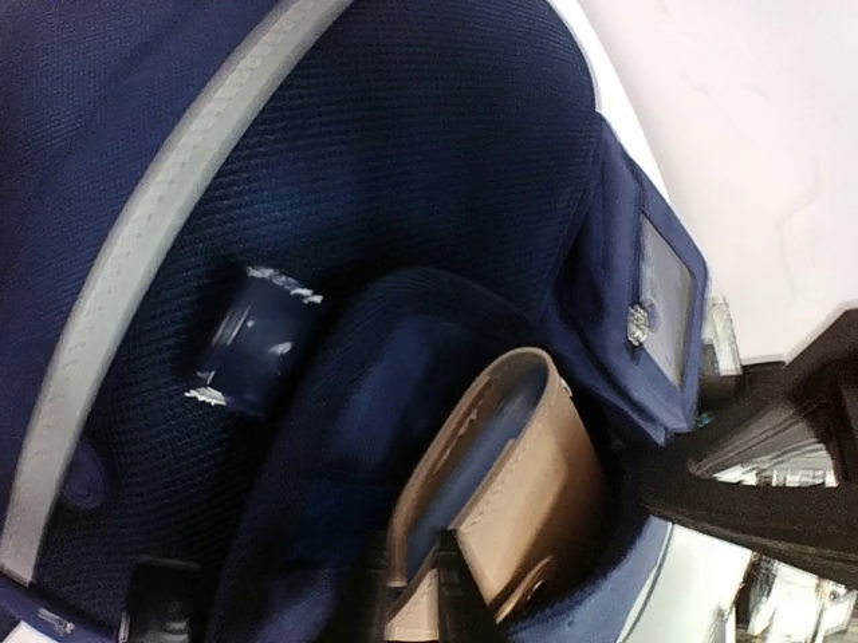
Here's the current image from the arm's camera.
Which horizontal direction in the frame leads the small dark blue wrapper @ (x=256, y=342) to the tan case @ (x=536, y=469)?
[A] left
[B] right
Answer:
B
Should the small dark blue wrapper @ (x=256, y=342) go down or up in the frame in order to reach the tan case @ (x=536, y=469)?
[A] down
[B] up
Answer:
A
